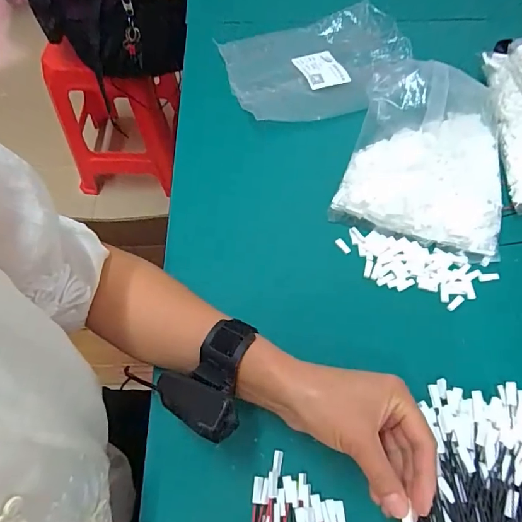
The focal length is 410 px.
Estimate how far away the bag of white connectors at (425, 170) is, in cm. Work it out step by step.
Edge pixels: (423, 60), (423, 243)
Actual size ~ 21.1 cm
Apparent size = 243 - 60 = 183 px
Distance from the camera = focal length * actual size / apparent size = 410 * 21.1 / 183 = 47.3 cm
